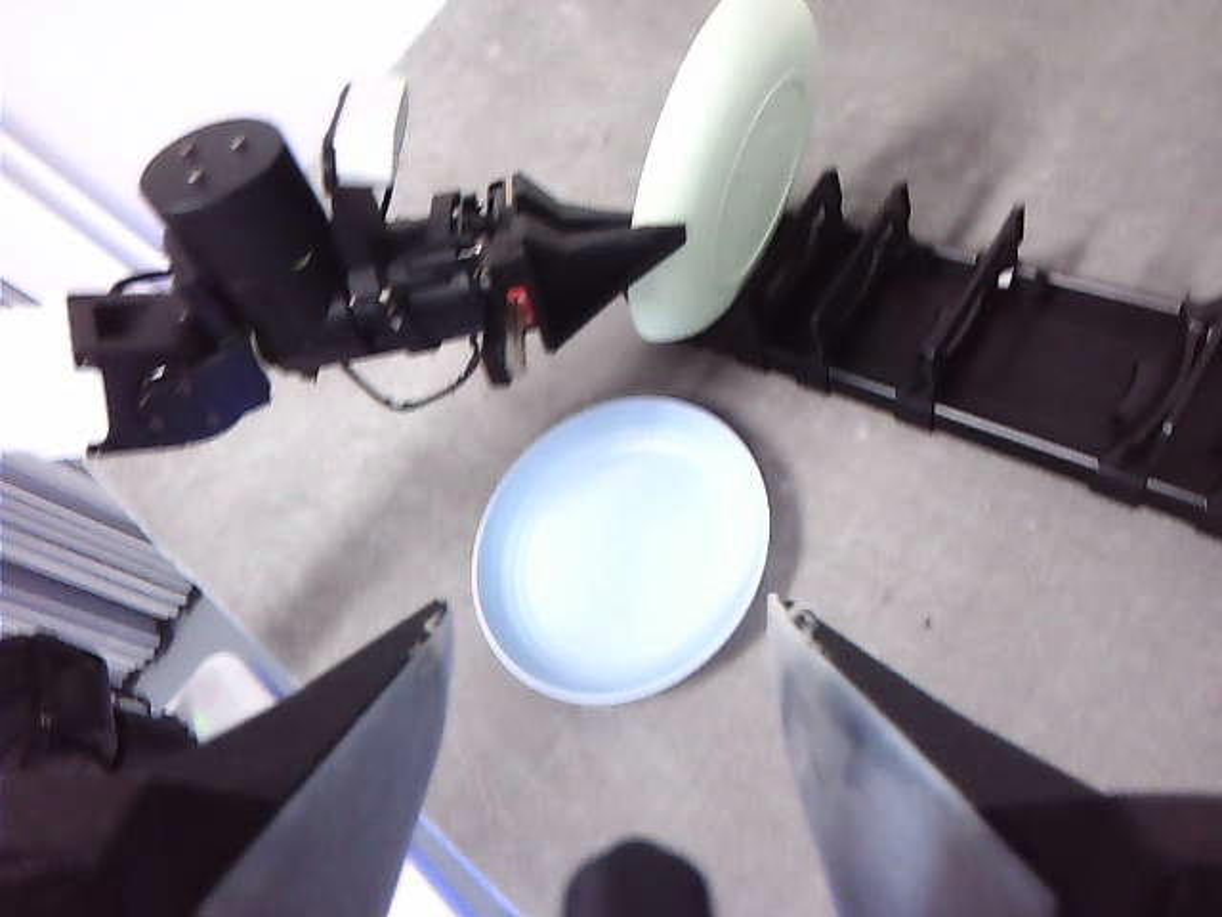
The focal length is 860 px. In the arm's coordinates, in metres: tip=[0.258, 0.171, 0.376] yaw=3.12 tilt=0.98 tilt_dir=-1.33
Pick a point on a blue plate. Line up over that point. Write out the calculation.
Blue plate: at (621, 545)
Going straight down, the gripper lands at: (895, 899)
Gap right in the picture ≈ -0.138 m
Gap up in the picture ≈ 0.204 m
Picture right, in the arm's axes = (cos(yaw), sin(yaw)) = (cos(3.12), sin(3.12)) = (-1.000, 0.022)
Picture up, in the arm's axes = (-sin(yaw), cos(yaw)) = (-0.022, -1.000)
Move = gap right * picture right + gap up * picture up = -0.138 * (-1.000, 0.022) + 0.204 * (-0.022, -1.000) = (0.134, -0.207) m
New position = tip + move = (0.258, 0.171) + (0.134, -0.207) = (0.392, -0.036) m
Distance to move = sqrt(0.134^2 + (-0.207)^2) = 0.247 m
Lined up already (within 0.02 m)? 0.247 >= 0.02, so no
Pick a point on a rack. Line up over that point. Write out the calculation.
Rack: at (1032, 365)
Going straight down, the gripper lands at: (895, 899)
Gap right in the picture ≈ 0.119 m
Gap up in the picture ≈ 0.268 m
Picture right, in the arm's axes = (cos(yaw), sin(yaw)) = (cos(3.12), sin(3.12)) = (-1.000, 0.022)
Picture up, in the arm's axes = (-sin(yaw), cos(yaw)) = (-0.022, -1.000)
Move = gap right * picture right + gap up * picture up = 0.119 * (-1.000, 0.022) + 0.268 * (-0.022, -1.000) = (-0.125, -0.265) m
New position = tip + move = (0.258, 0.171) + (-0.125, -0.265) = (0.133, -0.094) m
Distance to move = sqrt((-0.125)^2 + (-0.265)^2) = 0.293 m
Lined up already (within 0.02 m)? 0.293 >= 0.02, so no
